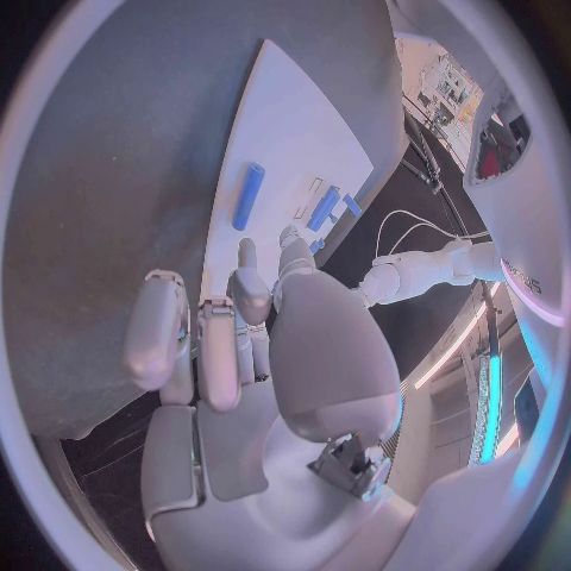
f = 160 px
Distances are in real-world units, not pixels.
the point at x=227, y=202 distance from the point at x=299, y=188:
3.7 inches
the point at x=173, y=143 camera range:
2.6 inches
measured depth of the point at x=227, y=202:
4.9 inches
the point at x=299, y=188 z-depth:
7.1 inches
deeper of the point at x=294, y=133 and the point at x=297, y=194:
the point at x=297, y=194
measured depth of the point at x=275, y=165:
5.2 inches
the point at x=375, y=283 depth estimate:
15.3 inches
